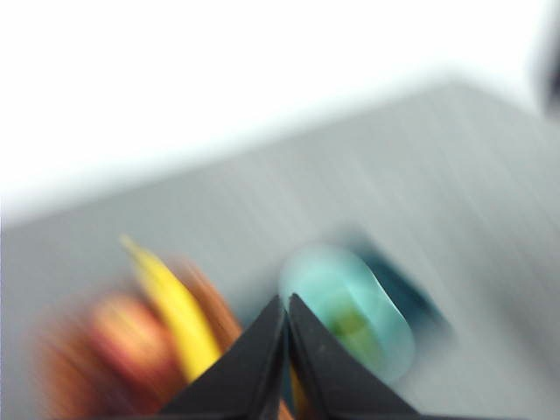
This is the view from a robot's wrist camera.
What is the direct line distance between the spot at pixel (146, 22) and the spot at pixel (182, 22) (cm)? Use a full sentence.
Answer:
Measured in 3D, the distance from the spot at pixel (146, 22) to the spot at pixel (182, 22) is 5.9 cm.
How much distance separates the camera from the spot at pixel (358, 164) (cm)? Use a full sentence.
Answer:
The spot at pixel (358, 164) has a depth from the camera of 76.5 cm.
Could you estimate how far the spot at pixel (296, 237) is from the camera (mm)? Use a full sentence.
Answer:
The spot at pixel (296, 237) sits 627 mm from the camera.
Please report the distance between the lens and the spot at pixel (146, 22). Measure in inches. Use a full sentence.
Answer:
The camera is separated from the spot at pixel (146, 22) by 23.8 in.
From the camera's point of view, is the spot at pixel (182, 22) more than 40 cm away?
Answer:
Yes.
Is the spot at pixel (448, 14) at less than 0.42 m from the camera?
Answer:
No.
